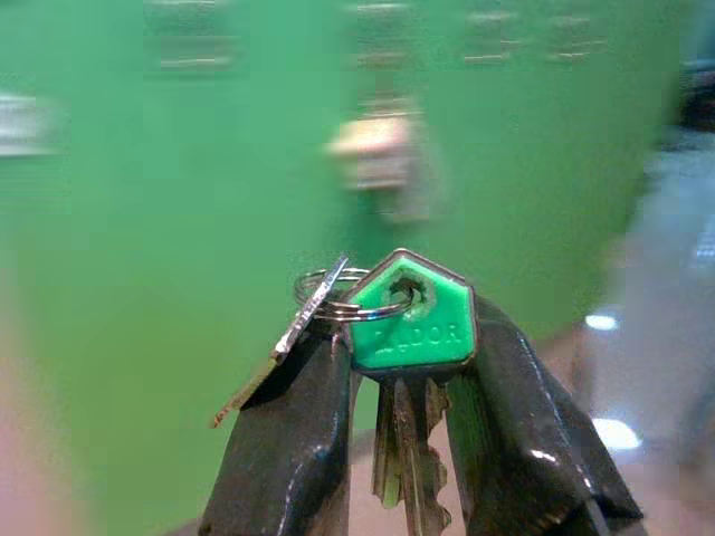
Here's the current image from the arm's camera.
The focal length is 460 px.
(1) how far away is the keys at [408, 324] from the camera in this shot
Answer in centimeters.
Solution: approx. 7.8 cm
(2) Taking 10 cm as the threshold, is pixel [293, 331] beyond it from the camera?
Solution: no
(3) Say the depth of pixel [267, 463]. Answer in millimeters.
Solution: approx. 60 mm
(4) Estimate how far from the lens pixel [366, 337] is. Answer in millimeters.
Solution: approx. 79 mm
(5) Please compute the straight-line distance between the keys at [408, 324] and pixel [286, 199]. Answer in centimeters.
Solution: approx. 19.1 cm
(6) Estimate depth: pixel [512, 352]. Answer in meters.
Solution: approx. 0.074 m
